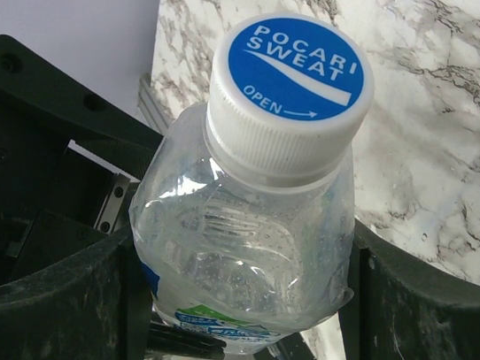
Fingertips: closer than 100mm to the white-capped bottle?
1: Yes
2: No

1

